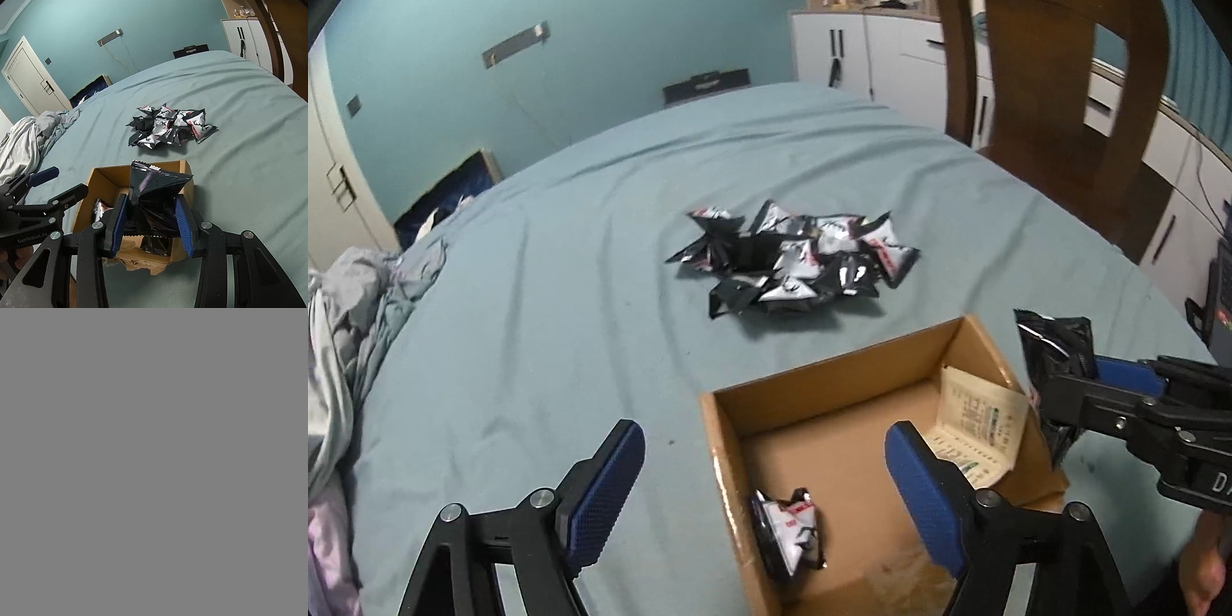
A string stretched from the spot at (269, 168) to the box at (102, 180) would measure 12.3 inches.
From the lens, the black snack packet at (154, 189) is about 4.2 inches away.
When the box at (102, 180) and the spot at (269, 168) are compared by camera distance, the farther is the box at (102, 180).
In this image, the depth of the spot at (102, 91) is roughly 37.6 inches.
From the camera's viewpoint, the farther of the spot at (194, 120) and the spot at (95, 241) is the spot at (194, 120).
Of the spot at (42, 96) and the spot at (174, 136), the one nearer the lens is the spot at (174, 136).
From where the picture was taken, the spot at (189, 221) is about 3.1 inches away.
